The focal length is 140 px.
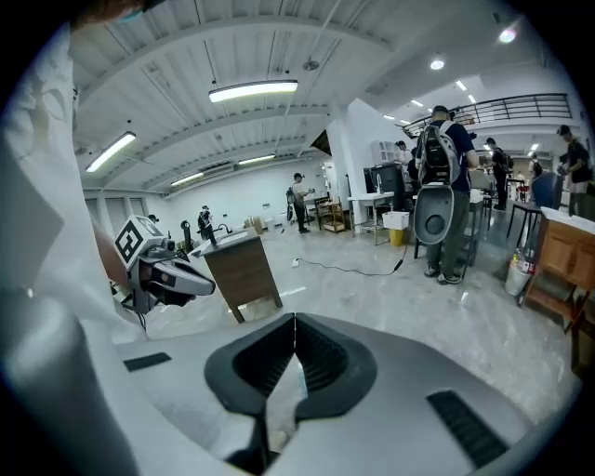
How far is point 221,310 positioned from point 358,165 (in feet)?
10.579

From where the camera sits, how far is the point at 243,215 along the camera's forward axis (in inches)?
180.44

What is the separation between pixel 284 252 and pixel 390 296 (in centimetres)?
196.9

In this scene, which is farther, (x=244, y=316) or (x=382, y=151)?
(x=382, y=151)

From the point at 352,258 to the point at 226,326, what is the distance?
1726 mm

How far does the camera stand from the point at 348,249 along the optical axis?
2198 millimetres

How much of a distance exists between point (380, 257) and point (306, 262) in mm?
1054

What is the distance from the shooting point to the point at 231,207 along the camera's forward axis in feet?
14.687

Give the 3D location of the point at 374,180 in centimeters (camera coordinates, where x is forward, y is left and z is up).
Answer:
(250.6, -159.4, 128.3)

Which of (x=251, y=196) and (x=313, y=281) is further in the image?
(x=251, y=196)

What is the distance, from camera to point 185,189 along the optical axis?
4.008 metres

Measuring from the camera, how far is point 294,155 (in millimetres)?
4395

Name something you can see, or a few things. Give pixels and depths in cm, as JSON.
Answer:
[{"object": "brown table", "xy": [244, 271], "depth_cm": 108.8}]

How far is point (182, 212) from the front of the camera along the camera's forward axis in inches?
164.00

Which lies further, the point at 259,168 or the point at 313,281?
the point at 259,168

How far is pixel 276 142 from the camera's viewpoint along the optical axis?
3504 millimetres

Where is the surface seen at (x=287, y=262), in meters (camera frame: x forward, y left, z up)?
(2.258, 0.126, -0.301)

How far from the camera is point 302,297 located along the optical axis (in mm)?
1380
